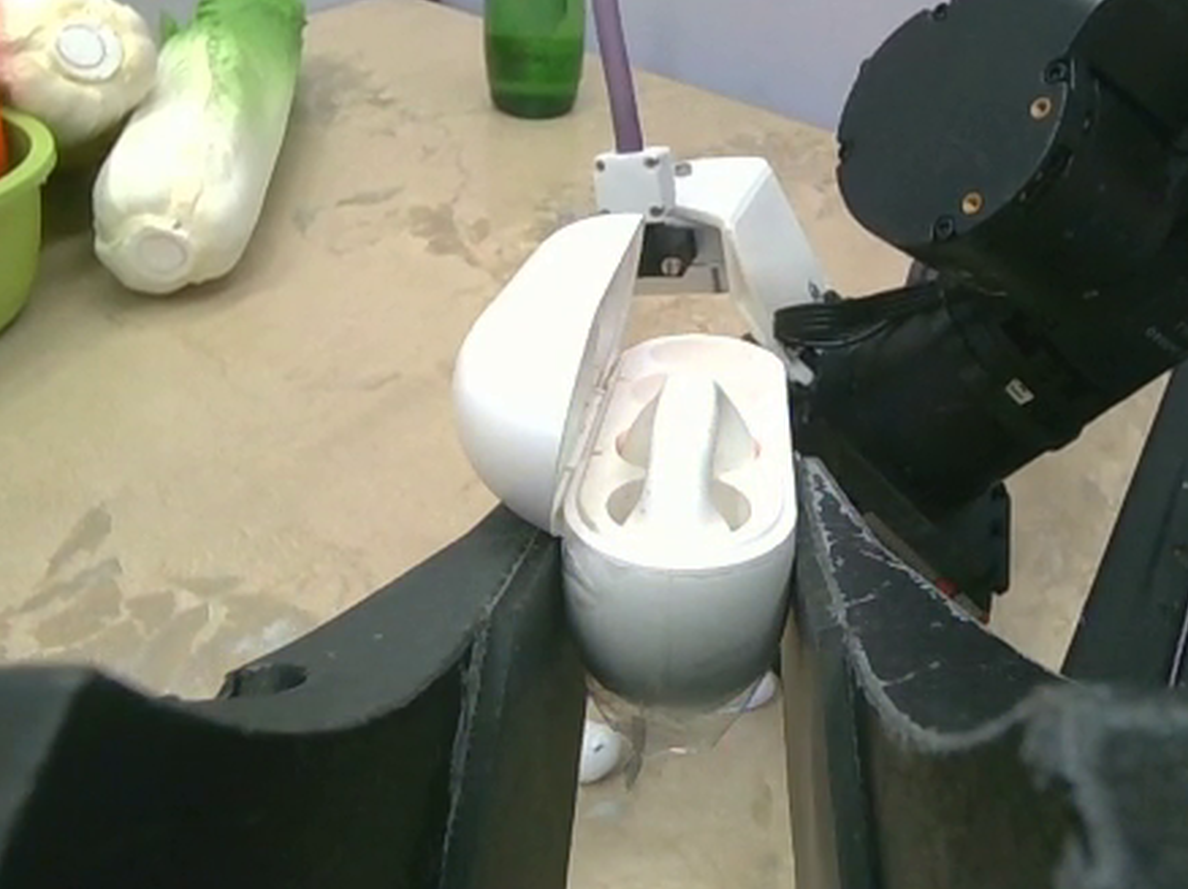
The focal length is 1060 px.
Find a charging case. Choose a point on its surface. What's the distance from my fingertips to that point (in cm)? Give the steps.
Where the fingertips would meet: at (688, 489), depth ≈ 14.8 cm
Charging case: at (641, 453), depth ≈ 11.7 cm
Forward = object depth - fingertip depth = 11.7 - 14.8 = -3.1 cm
Right of the fingertips ≈ -0.3 cm
Down from the fingertips ≈ -0.9 cm
Total distance = sqrt(forward^2 + right^2 + down^2) = sqrt((-3.1)^2 + (-0.3)^2 + (-0.9)^2) = 3.2 cm
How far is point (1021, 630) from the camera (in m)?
0.403
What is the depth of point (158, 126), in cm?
50.7
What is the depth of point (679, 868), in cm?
31.0
